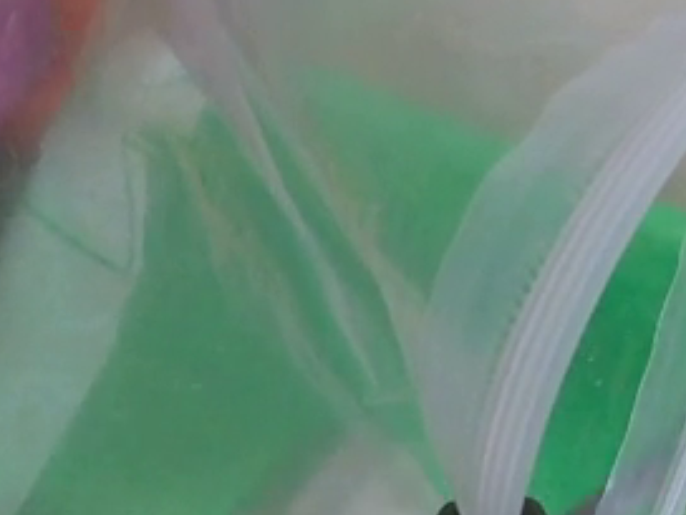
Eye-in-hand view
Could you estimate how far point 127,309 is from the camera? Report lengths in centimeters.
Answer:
About 30.4 cm.
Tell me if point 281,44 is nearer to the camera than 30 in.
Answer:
yes
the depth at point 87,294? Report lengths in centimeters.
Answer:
Approximately 30.1 cm.
